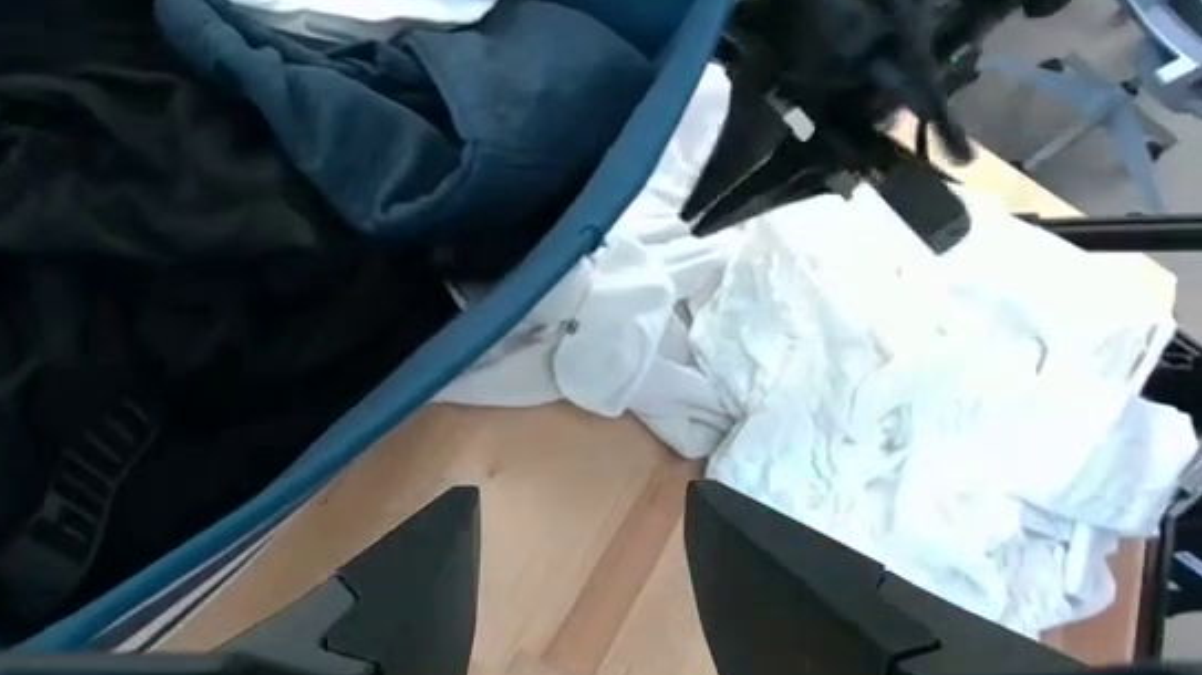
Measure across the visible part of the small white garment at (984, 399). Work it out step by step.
Physical span ≈ 28.8 cm
Endpoints: (729, 267), (1167, 495)
Span in the image = sqrt((1167 - 729)^2 + (495 - 267)^2) = 494 px
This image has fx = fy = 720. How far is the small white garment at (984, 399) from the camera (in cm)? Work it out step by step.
Depth = focal length * physical span / span in the image = 720 * 28.8 / 494 = 42.0 cm
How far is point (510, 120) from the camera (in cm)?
27.2
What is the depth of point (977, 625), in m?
0.062
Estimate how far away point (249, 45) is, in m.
0.267
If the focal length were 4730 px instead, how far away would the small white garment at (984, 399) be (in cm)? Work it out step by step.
Depth = focal length * physical span / span in the image = 4730 * 28.8 / 494 = 275.8 cm
